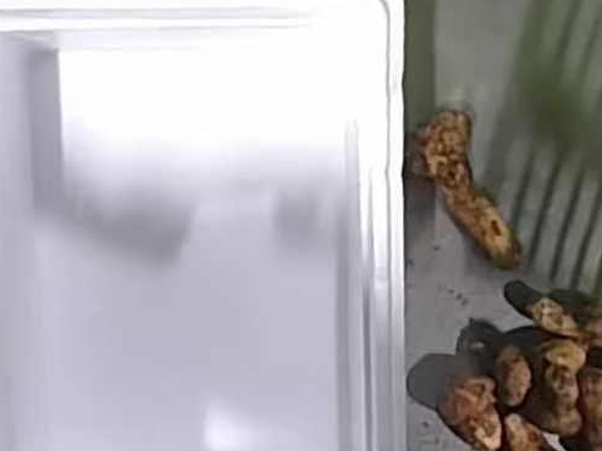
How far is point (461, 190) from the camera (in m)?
0.552
